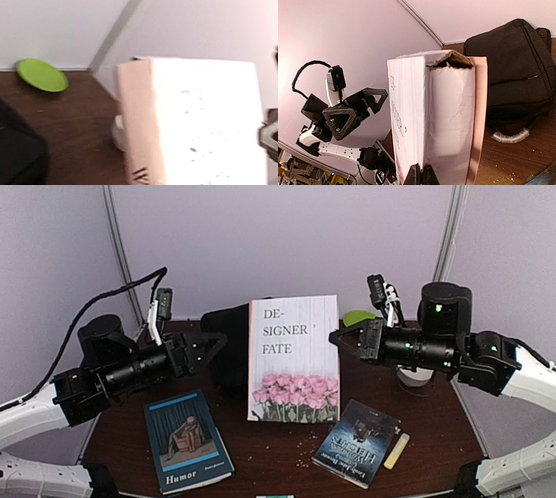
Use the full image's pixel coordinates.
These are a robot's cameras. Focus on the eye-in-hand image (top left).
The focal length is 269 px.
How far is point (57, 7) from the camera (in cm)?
71.3
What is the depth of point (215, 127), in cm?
18.7
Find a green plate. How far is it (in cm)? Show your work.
Position in the image: (41, 74)
Edges: (16, 63), (66, 88)
Size in the image = sqrt((66 - 16)**2 + (88 - 63)**2) = 56 px
Physical size ~ 16.3 cm
Depth = focal length * physical size / size in the image = 269 * 16.3 / 56 = 78.3 cm
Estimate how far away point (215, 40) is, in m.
0.775
